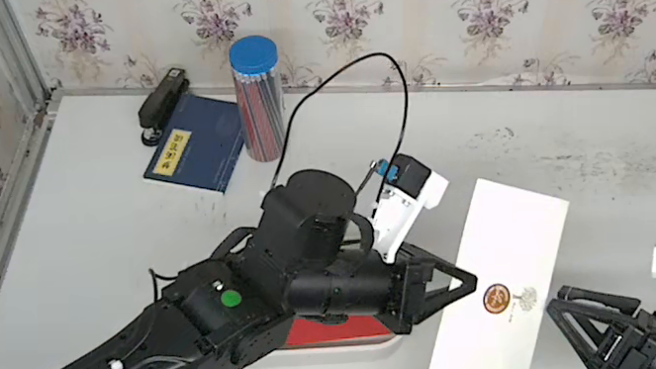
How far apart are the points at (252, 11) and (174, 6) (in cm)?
12.3
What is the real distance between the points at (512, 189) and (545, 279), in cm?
9.6
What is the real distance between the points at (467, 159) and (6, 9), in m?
0.751
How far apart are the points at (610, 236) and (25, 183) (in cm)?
91.2
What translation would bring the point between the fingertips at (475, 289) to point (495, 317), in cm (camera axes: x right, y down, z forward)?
2.2, 3.0, 1.7
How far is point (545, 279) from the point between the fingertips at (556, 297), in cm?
4.1
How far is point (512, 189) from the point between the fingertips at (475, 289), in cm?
10.1
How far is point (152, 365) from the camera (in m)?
0.491
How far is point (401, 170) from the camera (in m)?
0.629
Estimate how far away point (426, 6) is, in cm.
115.6
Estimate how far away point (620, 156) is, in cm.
115.4
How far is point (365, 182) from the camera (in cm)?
63.0
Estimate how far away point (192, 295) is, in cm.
53.9
